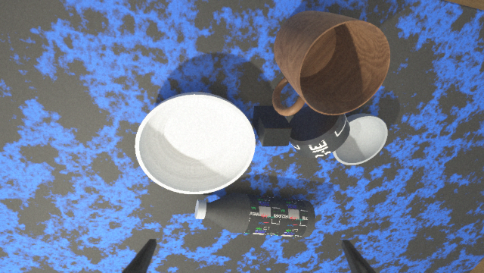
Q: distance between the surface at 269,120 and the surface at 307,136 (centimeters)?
5.5 cm
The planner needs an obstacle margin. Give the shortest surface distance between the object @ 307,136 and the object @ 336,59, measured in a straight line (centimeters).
3.3 cm
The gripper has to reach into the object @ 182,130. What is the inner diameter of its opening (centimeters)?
15.1 cm
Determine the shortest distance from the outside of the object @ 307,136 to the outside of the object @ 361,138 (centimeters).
1.0 cm
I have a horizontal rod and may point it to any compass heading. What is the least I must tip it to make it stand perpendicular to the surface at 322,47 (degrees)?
90 deg
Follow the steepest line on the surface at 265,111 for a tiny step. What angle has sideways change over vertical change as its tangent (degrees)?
0 deg
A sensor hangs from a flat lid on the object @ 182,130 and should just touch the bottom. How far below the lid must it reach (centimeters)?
4.2 cm
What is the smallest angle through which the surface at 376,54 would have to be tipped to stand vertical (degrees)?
1 deg
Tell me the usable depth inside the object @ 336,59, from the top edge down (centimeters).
10.9 cm
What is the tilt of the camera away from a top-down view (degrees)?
33 deg
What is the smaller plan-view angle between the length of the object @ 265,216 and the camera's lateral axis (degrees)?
16 deg
